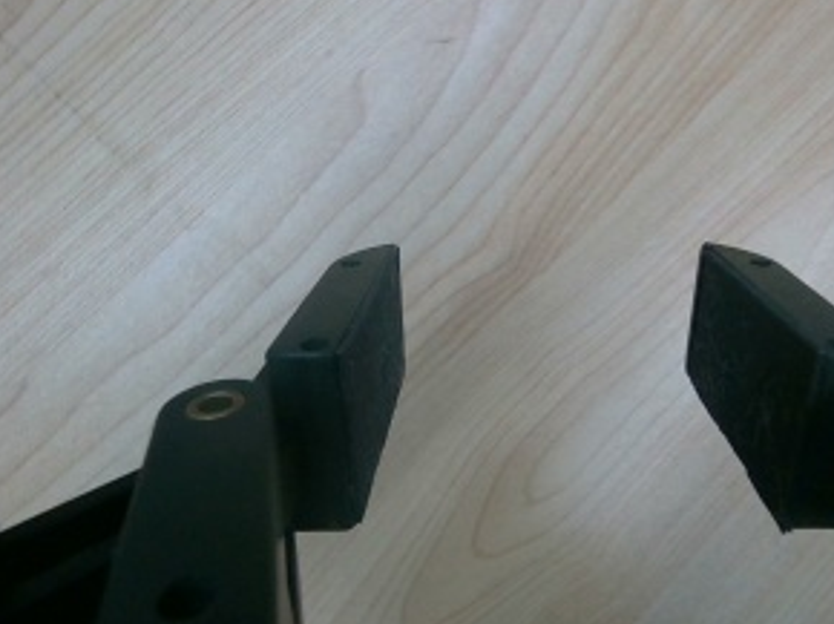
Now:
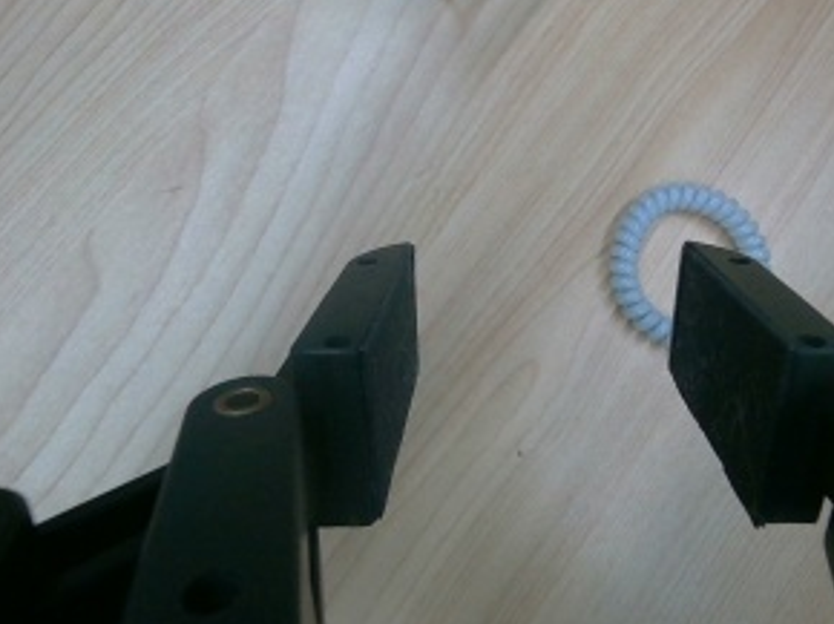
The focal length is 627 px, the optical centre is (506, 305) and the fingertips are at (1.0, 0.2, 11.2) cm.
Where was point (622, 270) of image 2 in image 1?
out of view
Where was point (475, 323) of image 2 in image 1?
[714, 214]
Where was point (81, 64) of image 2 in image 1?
out of view
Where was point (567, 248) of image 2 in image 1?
[814, 155]
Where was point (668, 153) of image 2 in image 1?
out of view
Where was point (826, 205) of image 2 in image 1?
out of view
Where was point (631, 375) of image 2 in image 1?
out of view
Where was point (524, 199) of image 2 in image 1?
[776, 103]
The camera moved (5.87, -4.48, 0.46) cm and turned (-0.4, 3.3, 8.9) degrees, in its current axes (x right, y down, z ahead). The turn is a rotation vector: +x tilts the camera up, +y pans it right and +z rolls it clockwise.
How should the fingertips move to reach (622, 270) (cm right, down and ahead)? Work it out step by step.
In image 1: out of view, so can't triangulate
Estimated depth ≈ 19.2 cm
Right of the camera = (x - centre x) · depth / focal length = (622 - 506) · 19.2 / 627 = 3.6 cm
Down from the camera = (y - centre y) · depth / focal length = (270 - 305) · 19.2 / 627 = -1.1 cm
Offset = (right, down, depth) - fingertips = (3.6, -1.1, 19.2) - (1.0, 0.2, 11.2) = (2.6, -1.3, 8.0) cm
Between the fingers? no
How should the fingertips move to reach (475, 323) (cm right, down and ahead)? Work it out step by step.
In image 1: (714, 214)
Lens distortion: small
With the camera's turn undone = (714, 214) rotated by (0.4, -3.3, -8.9) degrees = (658, 183)
Parallax in x = 658 - 475 = 183 px
Pixels from centre = 658 - 506 = 152 px
Depth = (focal length · move right - pixels from centre · move ahead) / parallax = (627 · 5.87 - 152 · 0.46) / 183 = (3680.49 - 69.92) / 183 = 3610.57 / 183 = 19.7 cm
Right of the camera = (x - centre x) · depth / focal length = (475 - 506) · 19.7 / 627 = -1.0 cm
Down from the camera = (y - centre y) · depth / focal length = (323 - 305) · 19.7 / 627 = 0.6 cm
Offset = (right, down, depth) - fingertips = (-1.0, 0.6, 19.7) - (1.0, 0.2, 11.2) = (-2.0, 0.4, 8.5) cm
Between the fingers? no
